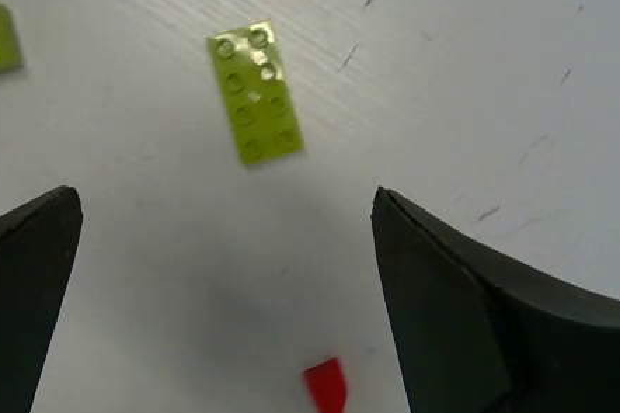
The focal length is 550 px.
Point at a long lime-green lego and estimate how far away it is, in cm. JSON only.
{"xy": [255, 92], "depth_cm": 26.0}
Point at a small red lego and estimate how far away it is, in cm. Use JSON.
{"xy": [327, 395], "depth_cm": 27.5}
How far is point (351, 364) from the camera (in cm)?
28.7
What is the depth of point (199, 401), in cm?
29.0
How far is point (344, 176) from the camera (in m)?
0.28
